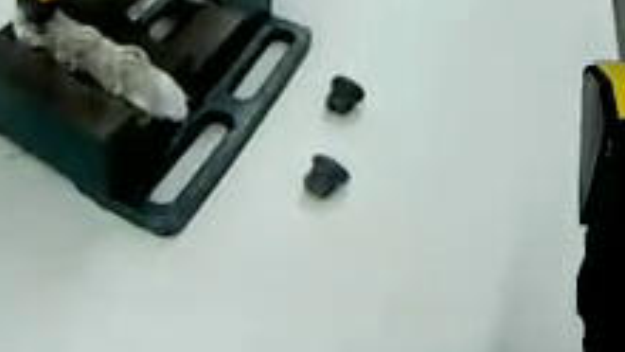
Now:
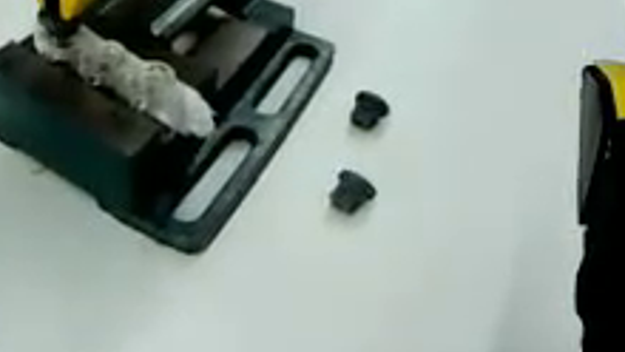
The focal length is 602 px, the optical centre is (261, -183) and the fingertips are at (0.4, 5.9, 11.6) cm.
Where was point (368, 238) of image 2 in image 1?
[344, 223]
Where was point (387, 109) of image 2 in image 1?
[363, 93]
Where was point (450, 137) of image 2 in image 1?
[430, 123]
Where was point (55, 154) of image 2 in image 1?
[34, 139]
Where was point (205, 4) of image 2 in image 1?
out of view
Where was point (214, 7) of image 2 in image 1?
out of view
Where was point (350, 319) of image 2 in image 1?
[325, 303]
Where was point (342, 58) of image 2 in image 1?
[319, 43]
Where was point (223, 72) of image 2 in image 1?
[198, 57]
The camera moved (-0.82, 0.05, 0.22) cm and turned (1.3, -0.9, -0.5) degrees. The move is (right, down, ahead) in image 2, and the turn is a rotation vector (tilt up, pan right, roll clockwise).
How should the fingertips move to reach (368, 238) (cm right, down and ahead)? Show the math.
Same point in image 1: (344, 223)
Lens distortion: too large to triangulate
Depth: about 20.3 cm
Right of the camera: about 4.5 cm
Down from the camera: about 17.6 cm
From the fingertips = (right, down, depth) - fingertips = (4.5, 17.6, 20.3) - (0.4, 5.9, 11.6) = (4.1, 11.7, 8.7) cm
Would the fingertips close on that exact spot? no
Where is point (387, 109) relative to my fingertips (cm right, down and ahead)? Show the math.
Same point in image 1: (363, 93)
Lens distortion: too large to triangulate
Depth: about 26.9 cm
Right of the camera: about 6.3 cm
Down from the camera: about 14.5 cm
From the fingertips = (right, down, depth) - fingertips = (6.3, 14.5, 26.9) - (0.4, 5.9, 11.6) = (5.9, 8.6, 15.3) cm
Would the fingertips close on that exact spot? no
